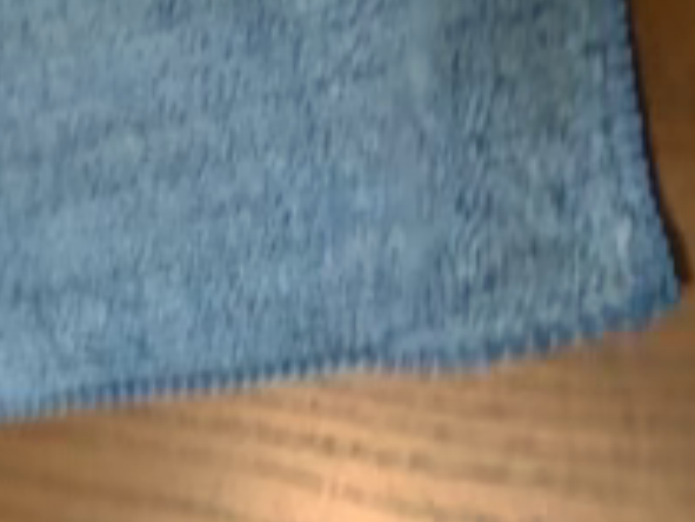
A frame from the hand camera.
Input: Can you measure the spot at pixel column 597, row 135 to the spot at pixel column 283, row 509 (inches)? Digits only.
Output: 2.9
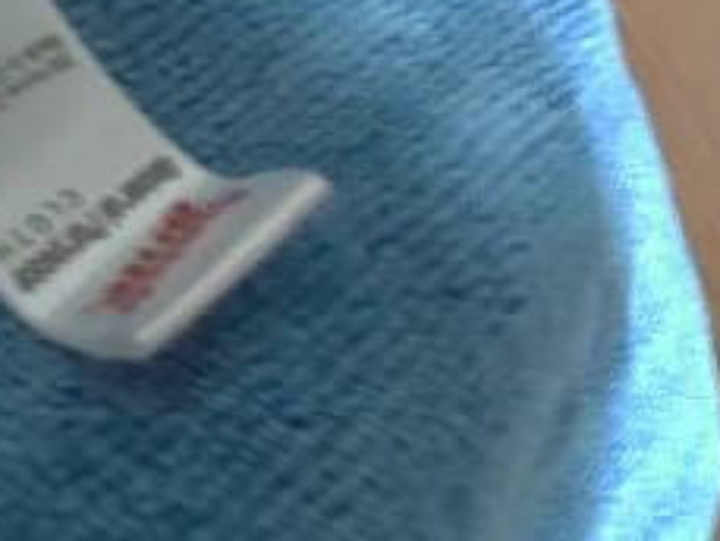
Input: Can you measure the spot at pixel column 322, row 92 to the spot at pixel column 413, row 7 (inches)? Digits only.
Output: 0.6
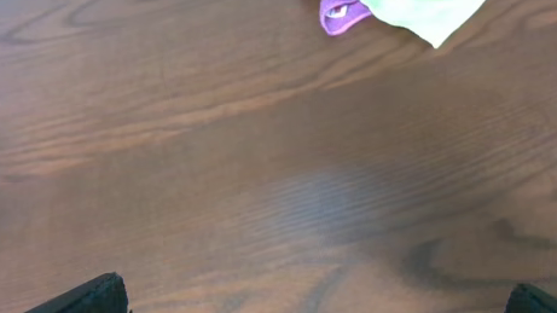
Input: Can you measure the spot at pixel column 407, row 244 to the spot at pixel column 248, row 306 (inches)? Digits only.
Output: 5.4
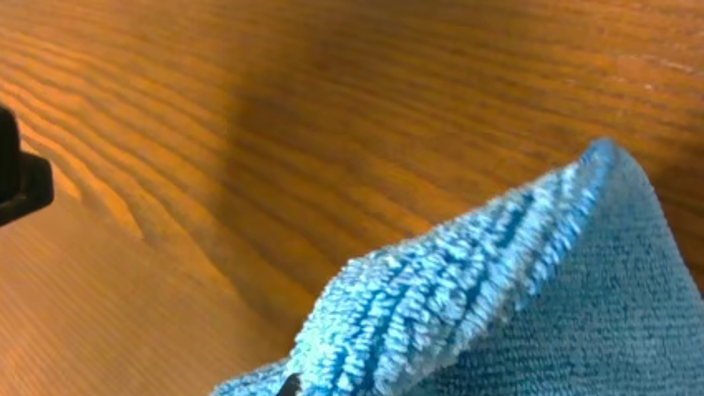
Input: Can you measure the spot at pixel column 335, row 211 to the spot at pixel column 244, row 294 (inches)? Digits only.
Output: 2.1
